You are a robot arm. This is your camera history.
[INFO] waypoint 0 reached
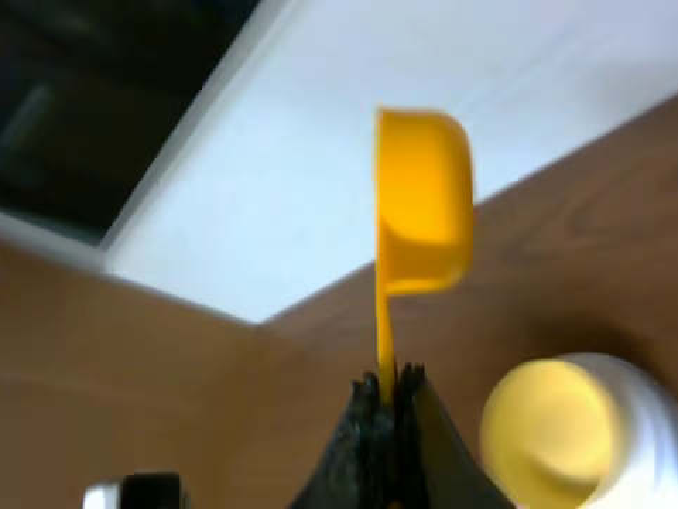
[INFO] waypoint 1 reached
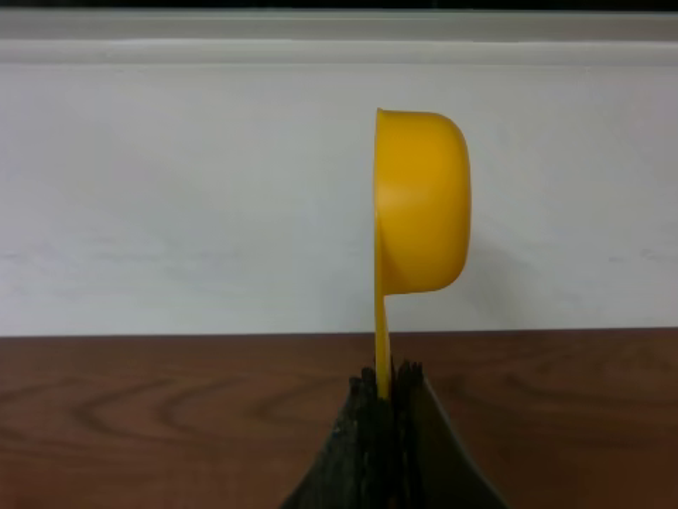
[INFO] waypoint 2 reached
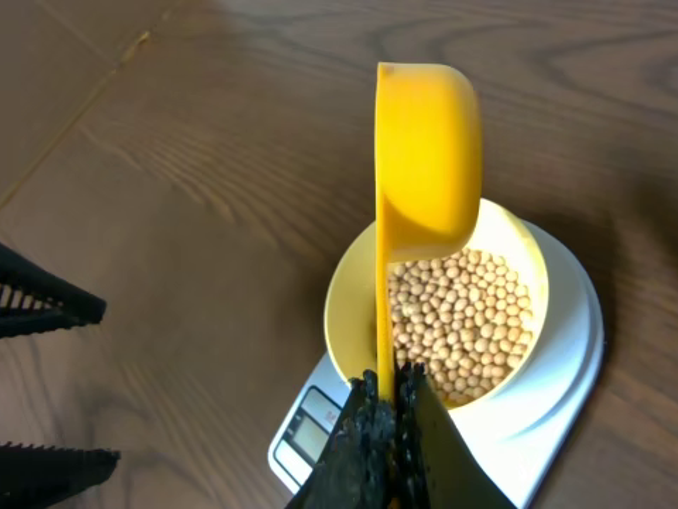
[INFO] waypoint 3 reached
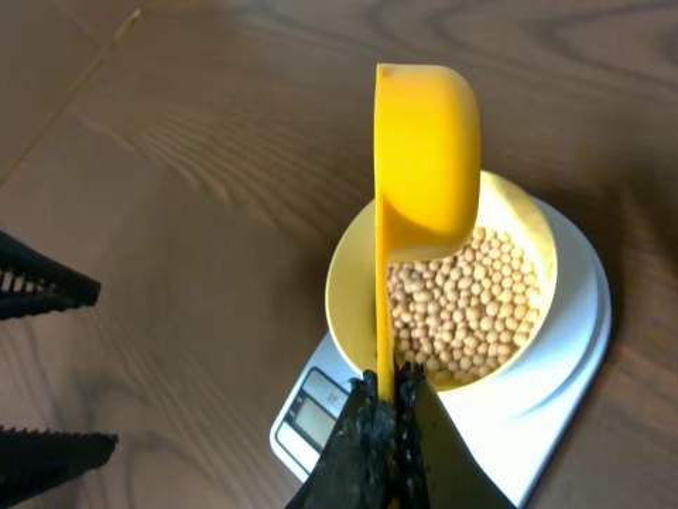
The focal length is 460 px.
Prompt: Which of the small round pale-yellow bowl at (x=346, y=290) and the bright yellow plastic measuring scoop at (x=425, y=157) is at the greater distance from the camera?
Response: Seen from the camera, of the small round pale-yellow bowl at (x=346, y=290) and the bright yellow plastic measuring scoop at (x=425, y=157) the further one is the small round pale-yellow bowl.

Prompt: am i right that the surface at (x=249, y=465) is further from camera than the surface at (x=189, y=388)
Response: No.

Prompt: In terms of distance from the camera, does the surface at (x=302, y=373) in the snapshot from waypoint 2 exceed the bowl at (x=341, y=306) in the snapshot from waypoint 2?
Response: Yes.

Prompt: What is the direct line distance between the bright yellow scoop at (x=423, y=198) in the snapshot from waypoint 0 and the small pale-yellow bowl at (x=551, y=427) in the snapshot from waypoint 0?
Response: The distance of the bright yellow scoop at (x=423, y=198) in the snapshot from waypoint 0 from the small pale-yellow bowl at (x=551, y=427) in the snapshot from waypoint 0 is about 36.8 centimetres.

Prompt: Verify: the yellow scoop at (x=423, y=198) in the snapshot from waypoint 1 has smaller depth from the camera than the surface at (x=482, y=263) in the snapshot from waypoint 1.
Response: Yes.

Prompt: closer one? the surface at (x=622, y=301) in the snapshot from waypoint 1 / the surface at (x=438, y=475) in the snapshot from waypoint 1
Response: Of the surface at (x=622, y=301) in the snapshot from waypoint 1 and the surface at (x=438, y=475) in the snapshot from waypoint 1, the one in front from the camera's view is the surface at (x=438, y=475) in the snapshot from waypoint 1.

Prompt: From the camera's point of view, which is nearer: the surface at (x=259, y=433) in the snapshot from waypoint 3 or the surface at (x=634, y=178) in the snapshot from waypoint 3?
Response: Checking the surface at (x=259, y=433) in the snapshot from waypoint 3 against the surface at (x=634, y=178) in the snapshot from waypoint 3, the one with less depth is the surface at (x=634, y=178) in the snapshot from waypoint 3.

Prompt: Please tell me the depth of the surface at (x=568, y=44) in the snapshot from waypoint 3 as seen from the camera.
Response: The distance between the camera and the surface at (x=568, y=44) in the snapshot from waypoint 3 comes out to 33.8 centimetres.

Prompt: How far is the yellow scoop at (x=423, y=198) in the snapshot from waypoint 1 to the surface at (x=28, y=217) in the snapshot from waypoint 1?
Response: distance from the yellow scoop at (x=423, y=198) in the snapshot from waypoint 1 to the surface at (x=28, y=217) in the snapshot from waypoint 1 is roughly 50.8 centimetres

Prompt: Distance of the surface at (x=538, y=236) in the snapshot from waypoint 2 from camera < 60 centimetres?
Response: Yes.

